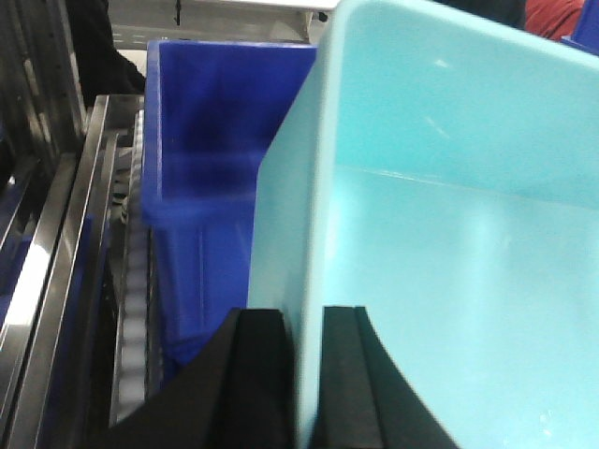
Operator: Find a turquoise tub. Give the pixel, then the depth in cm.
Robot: <449, 235>, 20.4 centimeters
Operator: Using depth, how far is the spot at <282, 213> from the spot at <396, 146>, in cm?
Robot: ~7.5 centimeters
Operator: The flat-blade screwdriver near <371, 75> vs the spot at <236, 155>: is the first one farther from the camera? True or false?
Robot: not in the image
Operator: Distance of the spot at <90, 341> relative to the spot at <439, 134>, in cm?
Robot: ~43.9 centimeters
